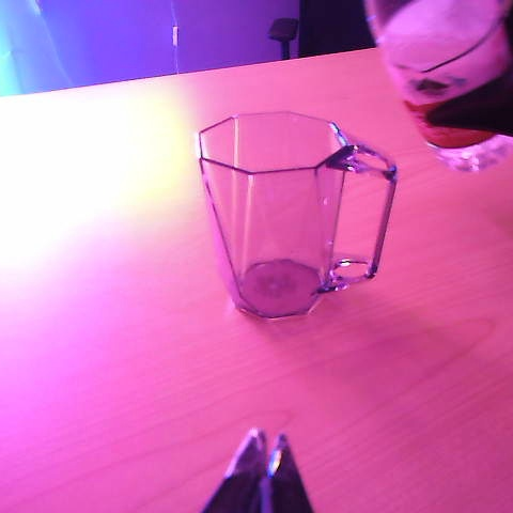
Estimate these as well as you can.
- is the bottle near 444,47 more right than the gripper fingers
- Yes
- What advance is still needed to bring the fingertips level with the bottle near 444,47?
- Roughly 0.229 metres
